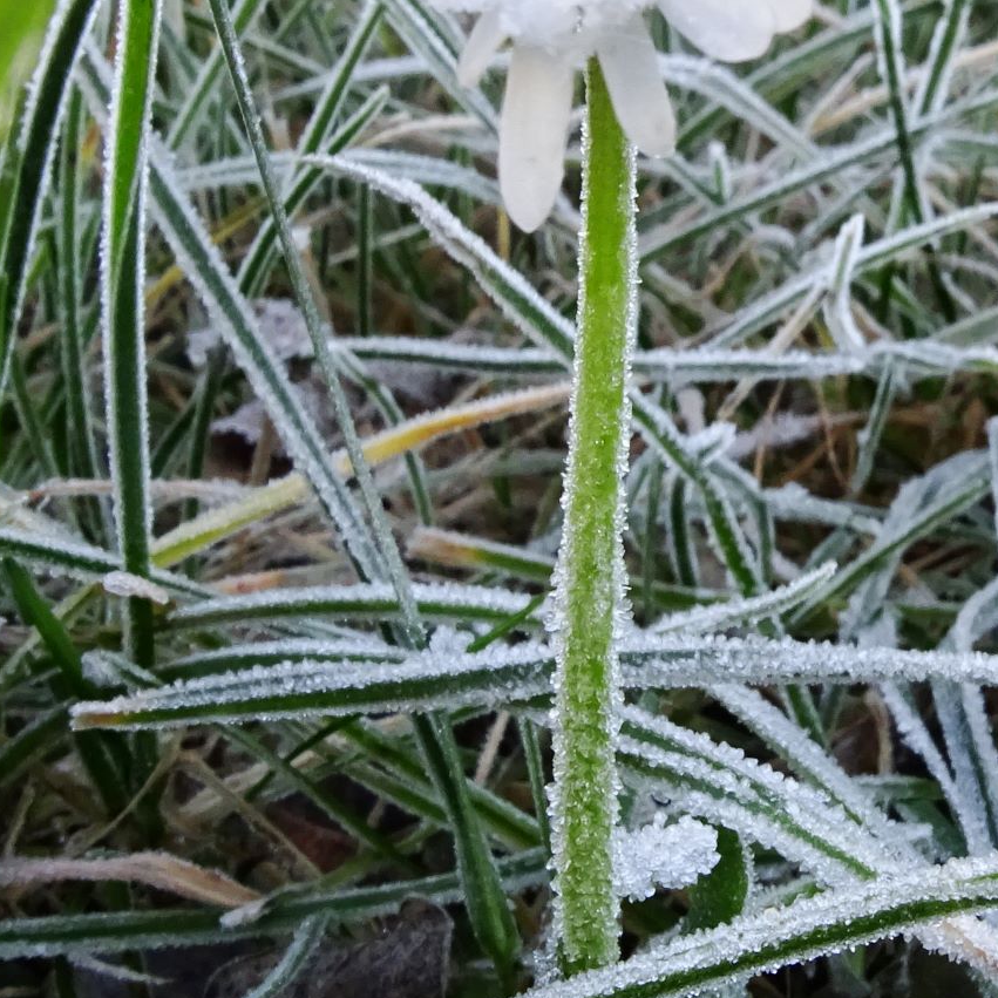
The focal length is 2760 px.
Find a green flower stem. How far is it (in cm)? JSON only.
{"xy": [590, 545], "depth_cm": 8.6}
